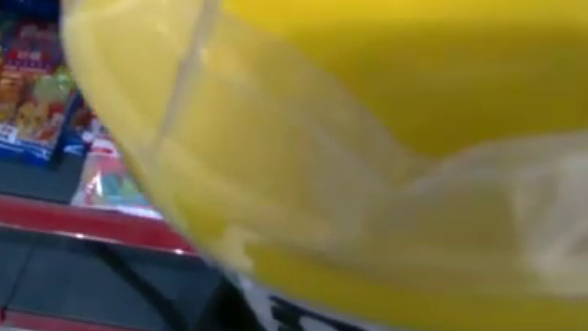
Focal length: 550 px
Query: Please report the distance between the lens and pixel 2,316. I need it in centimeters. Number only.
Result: 102.0
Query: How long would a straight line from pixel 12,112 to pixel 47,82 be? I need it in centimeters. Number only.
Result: 5.6
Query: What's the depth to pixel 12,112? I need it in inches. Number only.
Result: 27.9
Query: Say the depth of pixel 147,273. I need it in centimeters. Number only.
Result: 104.7
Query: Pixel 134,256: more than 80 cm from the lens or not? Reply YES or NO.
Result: YES
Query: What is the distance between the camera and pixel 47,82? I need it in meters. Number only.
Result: 0.732
